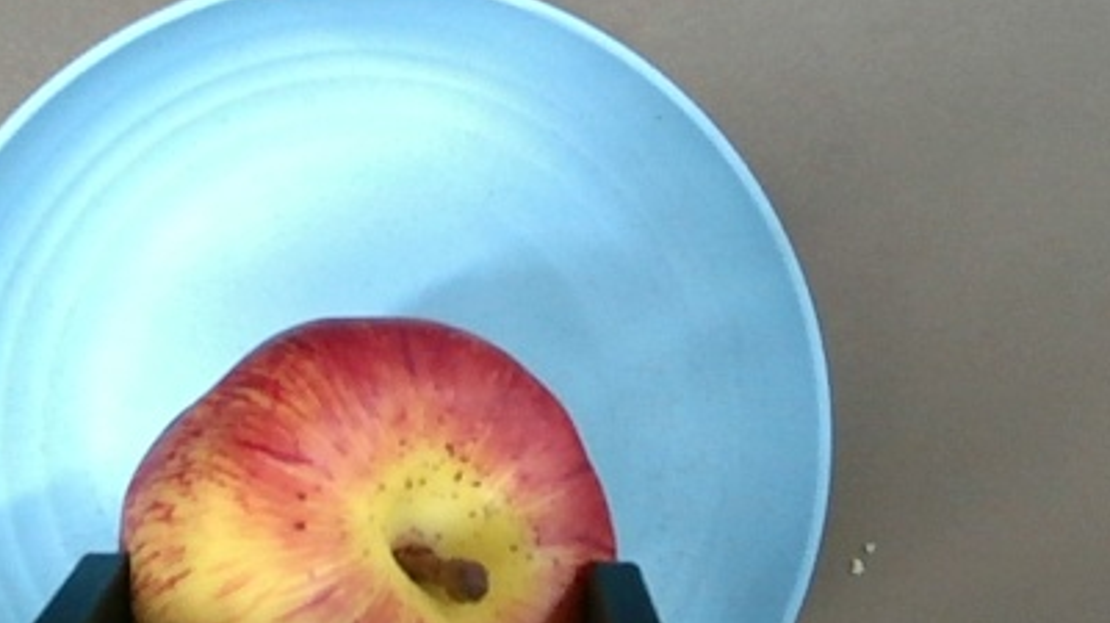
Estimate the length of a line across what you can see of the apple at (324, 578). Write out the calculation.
Real span ≈ 6.3 cm
Endpoints: (134, 591), (595, 561)
Apparent span = √((595 - 134)² + (591 - 561)²) = 462 px
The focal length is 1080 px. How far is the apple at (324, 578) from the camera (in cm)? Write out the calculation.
Distance = focal length × real span / apparent span = 1080 × 6.3 / 462 = 14.7 cm
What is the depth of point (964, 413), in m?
0.27
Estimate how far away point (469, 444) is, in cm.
14.6
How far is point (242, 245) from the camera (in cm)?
24.2
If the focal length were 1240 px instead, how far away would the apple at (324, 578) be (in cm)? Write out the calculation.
Distance = focal length × real span / apparent span = 1240 × 6.3 / 462 = 16.9 cm
